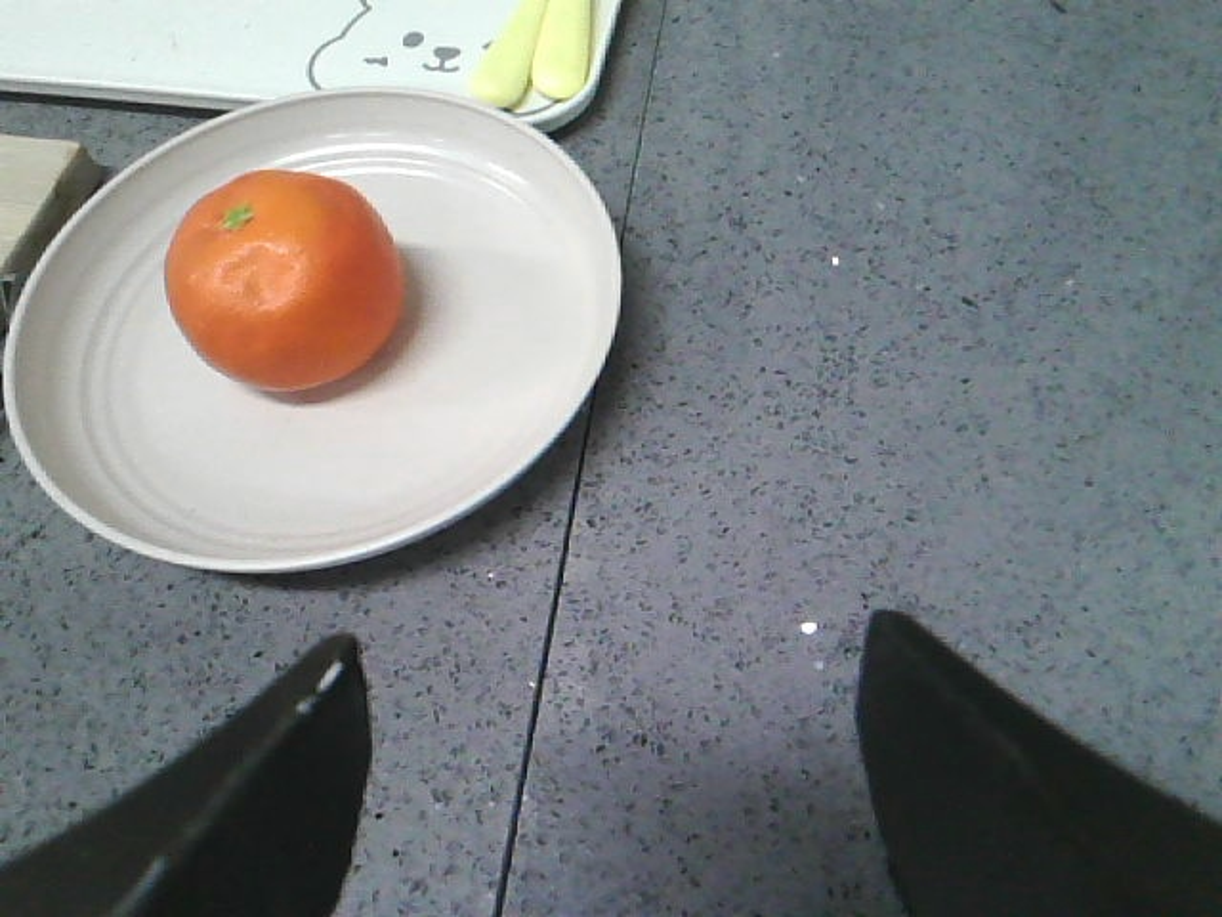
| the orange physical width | 69 mm |
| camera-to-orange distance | 275 mm |
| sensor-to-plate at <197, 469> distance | 302 mm |
